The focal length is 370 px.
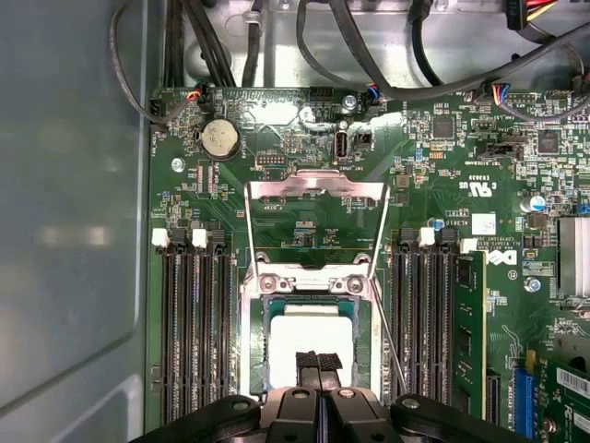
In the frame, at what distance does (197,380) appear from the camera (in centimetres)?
19.7

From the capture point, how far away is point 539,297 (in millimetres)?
197

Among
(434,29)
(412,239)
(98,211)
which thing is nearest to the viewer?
(98,211)

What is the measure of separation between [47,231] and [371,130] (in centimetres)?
15.8

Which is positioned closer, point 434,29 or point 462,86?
point 462,86

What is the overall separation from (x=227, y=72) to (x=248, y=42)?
0.024 meters

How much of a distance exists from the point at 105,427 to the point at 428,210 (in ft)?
0.641

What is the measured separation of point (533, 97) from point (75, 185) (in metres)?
0.233

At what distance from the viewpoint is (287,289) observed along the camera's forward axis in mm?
194

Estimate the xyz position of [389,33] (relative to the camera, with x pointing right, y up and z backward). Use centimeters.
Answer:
(5.6, 11.4, -21.5)

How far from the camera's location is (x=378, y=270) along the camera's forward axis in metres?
0.199

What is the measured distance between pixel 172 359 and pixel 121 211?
3.29 inches

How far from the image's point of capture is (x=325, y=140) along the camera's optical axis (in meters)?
0.201

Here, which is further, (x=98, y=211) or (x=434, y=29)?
(x=434, y=29)

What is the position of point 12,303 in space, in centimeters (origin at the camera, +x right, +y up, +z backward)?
(-8.6, -2.4, -11.0)

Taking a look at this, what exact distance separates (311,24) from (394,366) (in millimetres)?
203

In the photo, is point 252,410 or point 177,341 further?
point 177,341

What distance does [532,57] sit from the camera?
18.3 centimetres

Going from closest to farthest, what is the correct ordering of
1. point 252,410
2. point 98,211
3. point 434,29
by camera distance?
point 252,410, point 98,211, point 434,29

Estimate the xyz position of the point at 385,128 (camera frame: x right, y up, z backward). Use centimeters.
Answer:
(5.0, 5.4, -20.1)

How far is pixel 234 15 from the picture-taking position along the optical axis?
22.1 centimetres

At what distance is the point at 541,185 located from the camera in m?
0.199

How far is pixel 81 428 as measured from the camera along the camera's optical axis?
151 millimetres
